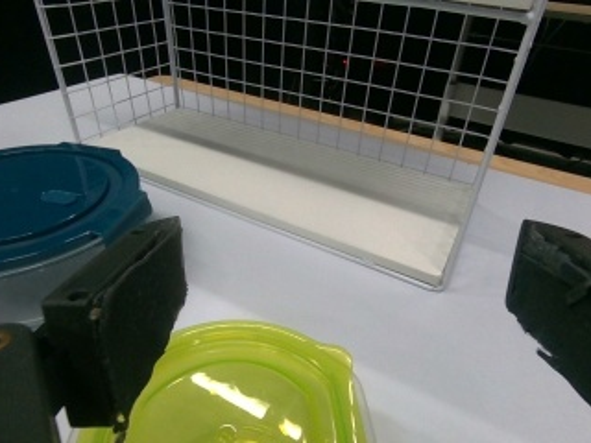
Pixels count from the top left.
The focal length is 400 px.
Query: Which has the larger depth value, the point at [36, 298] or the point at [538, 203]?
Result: The point at [538, 203]
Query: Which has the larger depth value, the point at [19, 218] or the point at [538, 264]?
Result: The point at [19, 218]
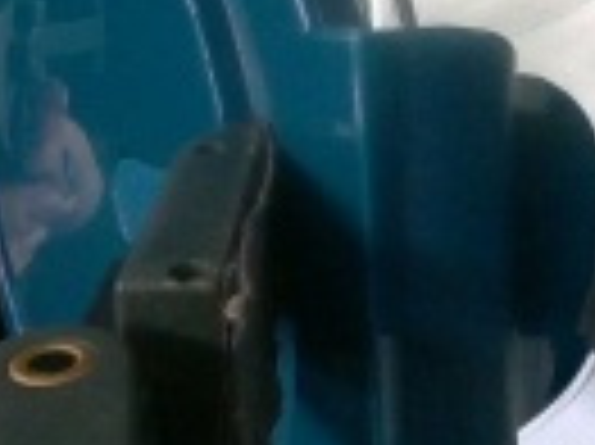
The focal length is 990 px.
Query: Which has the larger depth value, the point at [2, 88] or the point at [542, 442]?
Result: The point at [542, 442]
